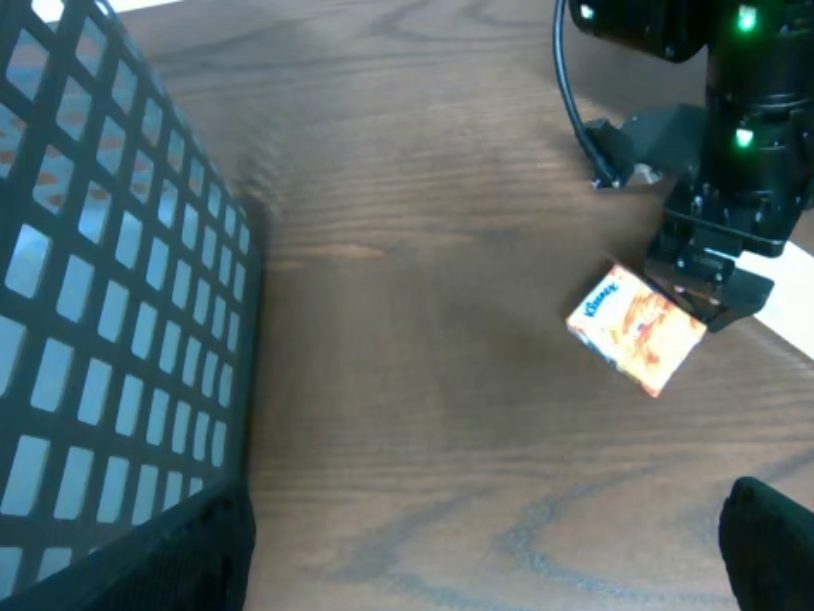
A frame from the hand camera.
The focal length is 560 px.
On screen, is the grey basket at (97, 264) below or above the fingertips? above
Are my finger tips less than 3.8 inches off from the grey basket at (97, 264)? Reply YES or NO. NO
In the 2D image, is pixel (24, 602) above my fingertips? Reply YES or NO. NO
